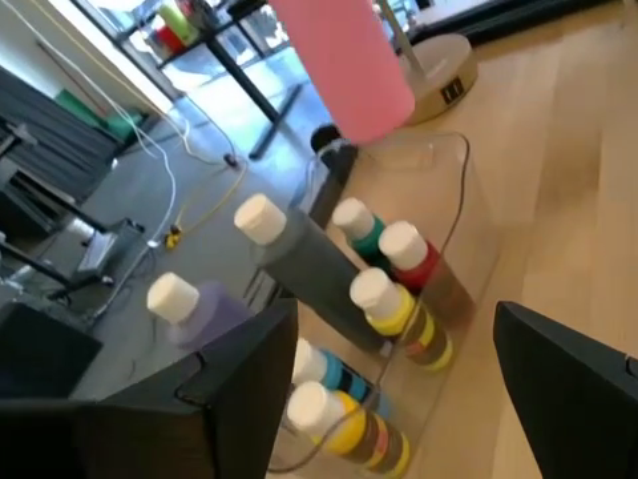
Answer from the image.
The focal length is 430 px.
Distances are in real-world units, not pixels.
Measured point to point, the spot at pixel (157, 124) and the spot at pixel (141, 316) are two hundred eighty-nine centimetres apart.
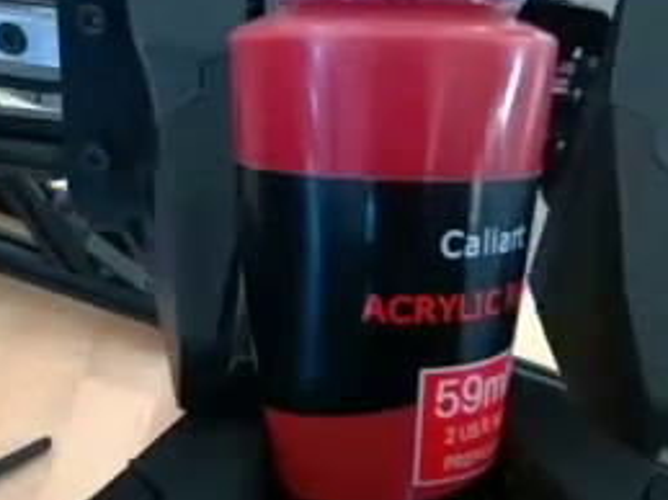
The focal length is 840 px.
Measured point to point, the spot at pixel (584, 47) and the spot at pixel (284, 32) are eight centimetres apart.
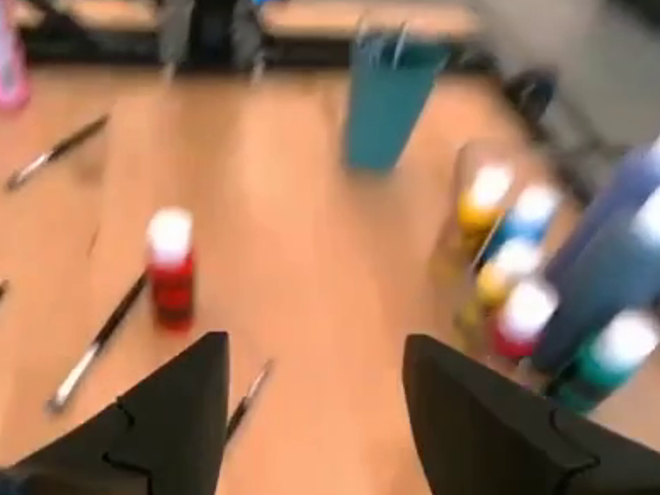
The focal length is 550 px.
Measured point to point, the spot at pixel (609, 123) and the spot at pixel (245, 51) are two hundred nineteen centimetres apart.
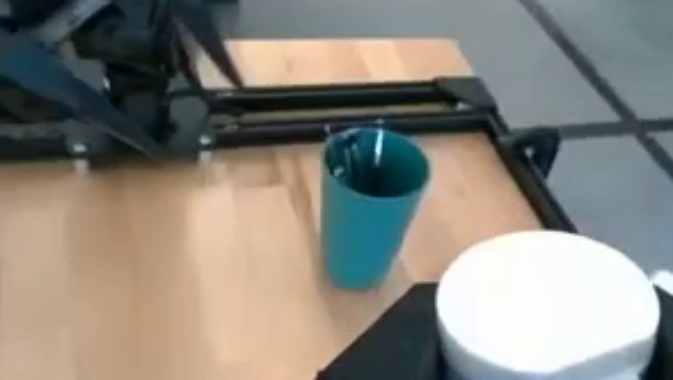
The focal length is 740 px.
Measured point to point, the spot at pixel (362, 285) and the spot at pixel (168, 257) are sixteen centimetres apart.
